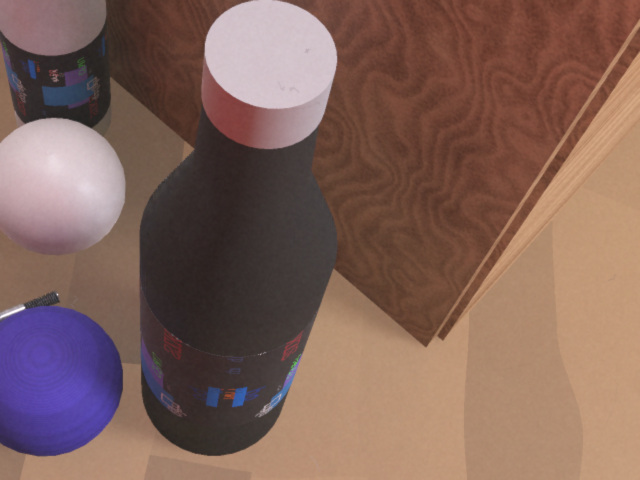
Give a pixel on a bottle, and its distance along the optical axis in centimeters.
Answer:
[239, 235], 28.5 centimeters

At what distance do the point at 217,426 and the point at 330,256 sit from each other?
108 millimetres

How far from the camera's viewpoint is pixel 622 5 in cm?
26.6

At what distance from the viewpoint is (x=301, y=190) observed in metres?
0.280

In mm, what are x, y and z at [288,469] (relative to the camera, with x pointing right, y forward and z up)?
(-13, 435, -93)

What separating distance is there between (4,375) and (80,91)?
128 millimetres

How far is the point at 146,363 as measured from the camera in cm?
38.4

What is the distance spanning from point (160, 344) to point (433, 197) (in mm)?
110

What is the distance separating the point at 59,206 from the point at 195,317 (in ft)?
0.434

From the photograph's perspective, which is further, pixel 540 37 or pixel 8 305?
pixel 8 305

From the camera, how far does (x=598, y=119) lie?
32.6cm

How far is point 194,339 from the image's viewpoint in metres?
0.324

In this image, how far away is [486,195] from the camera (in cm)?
36.0

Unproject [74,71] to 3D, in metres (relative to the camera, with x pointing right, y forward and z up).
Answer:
(-0.099, 0.432, 0.068)

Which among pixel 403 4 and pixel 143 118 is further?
pixel 143 118

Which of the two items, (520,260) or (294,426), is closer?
(294,426)

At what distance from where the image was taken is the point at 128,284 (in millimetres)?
461

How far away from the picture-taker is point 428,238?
40.4cm
